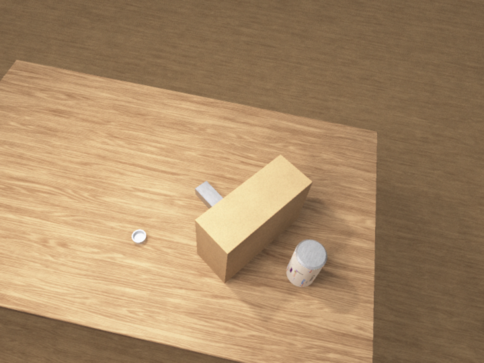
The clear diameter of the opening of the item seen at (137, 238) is 28 millimeters.
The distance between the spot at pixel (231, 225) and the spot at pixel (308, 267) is 177 millimeters.
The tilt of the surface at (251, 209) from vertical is 90°.
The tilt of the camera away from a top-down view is 33°.
